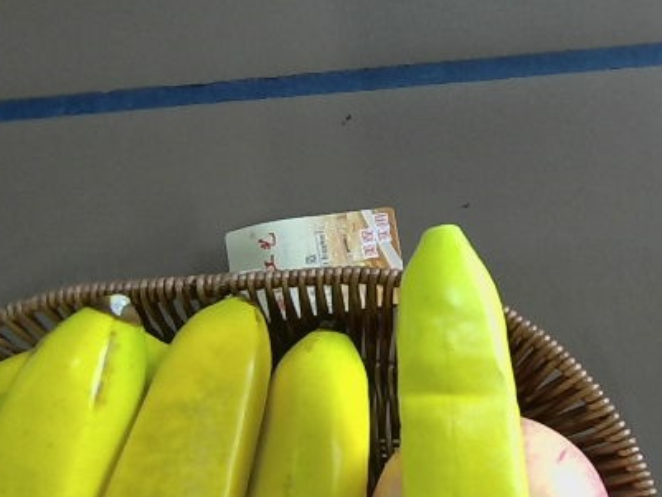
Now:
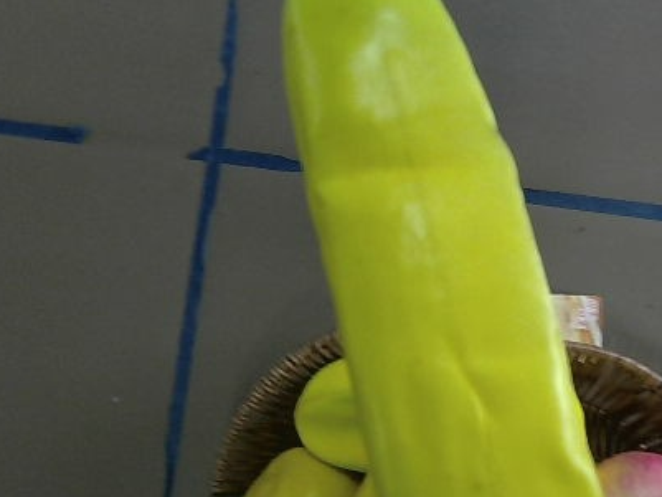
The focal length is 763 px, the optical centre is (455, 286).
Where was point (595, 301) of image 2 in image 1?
[385, 215]
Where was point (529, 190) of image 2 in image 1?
[265, 78]
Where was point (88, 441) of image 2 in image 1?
out of view
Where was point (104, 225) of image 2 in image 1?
out of view
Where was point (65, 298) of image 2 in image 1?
out of view
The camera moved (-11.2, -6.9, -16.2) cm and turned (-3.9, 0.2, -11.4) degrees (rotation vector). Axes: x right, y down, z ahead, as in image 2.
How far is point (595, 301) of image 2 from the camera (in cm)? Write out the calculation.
In image 1: (385, 215)
Lens distortion: small
With the camera's turn undone = (385, 215) rotated by (3.9, -0.2, 11.4) degrees = (402, 150)
Disparity in x = 402 - 595 = -193 px
Pixels from centre = 402 - 455 = -53 px
Depth = (focal length · move right - pixels from centre · move ahead) / disparity = (763 · (-11.2) - (-53) · (-16.2)) / (-193) = (-8545.6 - 858.6) / (-193) = -9404.2 / (-193) = 48.7 cm
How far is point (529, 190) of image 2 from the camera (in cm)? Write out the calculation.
In image 1: (265, 78)
Lens distortion: small
With the camera's turn undone = (265, 78) rotated by (3.9, -0.2, 11.4) degrees = (309, -14)
Disparity in x = 309 - 529 = -220 px
Pixels from centre = 309 - 455 = -146 px
Depth = (focal length · move right - pixels from centre · move ahead) / disparity = (763 · (-11.2) - (-146) · (-16.2)) / (-220) = (-8545.6 - 2365.2) / (-220) = -10910.8 / (-220) = 49.6 cm
